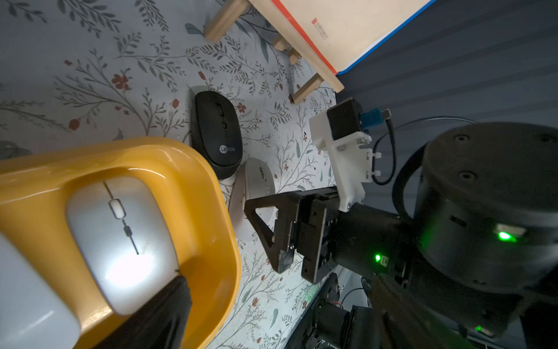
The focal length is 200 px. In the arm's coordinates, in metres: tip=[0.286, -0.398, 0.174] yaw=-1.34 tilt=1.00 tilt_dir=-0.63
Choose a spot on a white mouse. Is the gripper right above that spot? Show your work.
White mouse: at (254, 184)
Going straight down, the gripper lands at: (170, 245)
Gap right in the picture ≈ 0.094 m
Gap up in the picture ≈ 0.055 m
Picture right, in the arm's axes = (cos(yaw), sin(yaw)) = (cos(-1.34), sin(-1.34)) = (0.229, -0.973)
Picture up, in the arm's axes = (-sin(yaw), cos(yaw)) = (0.973, 0.229)
Move = gap right × picture right + gap up × picture up = 0.094 × (0.229, -0.973) + 0.055 × (0.973, 0.229) = (0.075, -0.079) m
Target = tip + move = (0.286, -0.398) + (0.075, -0.079) = (0.361, -0.477) m
Distance to move = √(0.075² + (-0.079)²) = 0.109 m
Lined up (within 0.02 m)? 0.109 ≥ 0.02, so no
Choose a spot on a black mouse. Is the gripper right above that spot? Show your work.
Black mouse: at (216, 127)
Going straight down, the gripper lands at: (170, 245)
Gap right in the picture ≈ 0.040 m
Gap up in the picture ≈ 0.112 m
Picture right, in the arm's axes = (cos(yaw), sin(yaw)) = (cos(-1.34), sin(-1.34)) = (0.229, -0.973)
Picture up, in the arm's axes = (-sin(yaw), cos(yaw)) = (0.973, 0.229)
Move = gap right × picture right + gap up × picture up = 0.040 × (0.229, -0.973) + 0.112 × (0.973, 0.229) = (0.118, -0.013) m
Target = tip + move = (0.286, -0.398) + (0.118, -0.013) = (0.404, -0.411) m
Distance to move = √(0.118² + (-0.013)²) = 0.119 m
Lined up (within 0.02 m)? 0.119 ≥ 0.02, so no
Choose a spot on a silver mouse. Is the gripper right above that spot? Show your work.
Silver mouse: at (115, 218)
Going straight down, the gripper lands at: (170, 245)
Gap right in the picture ≈ -0.041 m
Gap up in the picture ≈ 0.025 m
Picture right, in the arm's axes = (cos(yaw), sin(yaw)) = (cos(-1.34), sin(-1.34)) = (0.229, -0.973)
Picture up, in the arm's axes = (-sin(yaw), cos(yaw)) = (0.973, 0.229)
Move = gap right × picture right + gap up × picture up = -0.041 × (0.229, -0.973) + 0.025 × (0.973, 0.229) = (0.015, 0.046) m
Target = tip + move = (0.286, -0.398) + (0.015, 0.046) = (0.301, -0.352) m
Distance to move = √(0.015² + 0.046²) = 0.048 m
Lined up (within 0.02 m)? 0.048 ≥ 0.02, so no
